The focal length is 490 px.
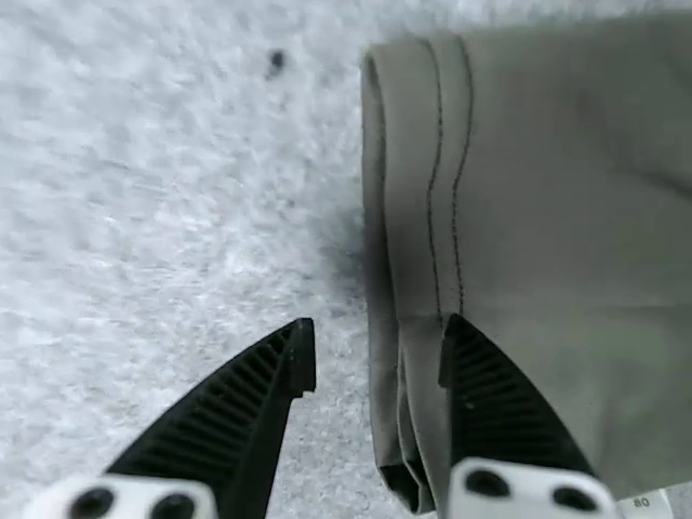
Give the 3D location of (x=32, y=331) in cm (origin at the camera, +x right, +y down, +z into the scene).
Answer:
(-8.5, 2.2, 14.0)

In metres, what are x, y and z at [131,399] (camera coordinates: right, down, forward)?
(-0.063, 0.045, 0.154)

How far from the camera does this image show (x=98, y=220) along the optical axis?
0.125m

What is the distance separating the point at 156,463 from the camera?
0.269ft

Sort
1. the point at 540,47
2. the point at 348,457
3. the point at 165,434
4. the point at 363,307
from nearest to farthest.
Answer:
the point at 165,434
the point at 540,47
the point at 363,307
the point at 348,457

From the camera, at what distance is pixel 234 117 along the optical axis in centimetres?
11.5

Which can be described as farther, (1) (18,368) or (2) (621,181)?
(1) (18,368)

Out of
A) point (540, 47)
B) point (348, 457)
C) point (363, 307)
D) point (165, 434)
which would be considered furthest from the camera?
point (348, 457)

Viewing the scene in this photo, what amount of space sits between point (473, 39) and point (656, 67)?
0.041 meters

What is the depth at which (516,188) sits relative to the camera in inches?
4.61

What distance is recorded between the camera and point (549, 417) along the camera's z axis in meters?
0.091

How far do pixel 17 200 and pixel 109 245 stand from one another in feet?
0.077

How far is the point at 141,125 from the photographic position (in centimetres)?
11.5

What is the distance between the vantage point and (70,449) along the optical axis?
16.3 cm

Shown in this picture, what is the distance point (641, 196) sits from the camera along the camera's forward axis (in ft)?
0.386

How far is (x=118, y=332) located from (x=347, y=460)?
0.291 ft

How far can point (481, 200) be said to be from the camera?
0.118m

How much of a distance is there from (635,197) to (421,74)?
0.195 feet

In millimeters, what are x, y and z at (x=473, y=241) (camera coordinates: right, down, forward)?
(34, -3, 121)

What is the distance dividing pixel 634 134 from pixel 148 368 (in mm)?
143

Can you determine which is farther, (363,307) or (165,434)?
(363,307)

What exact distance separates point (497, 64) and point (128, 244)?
10.0 centimetres
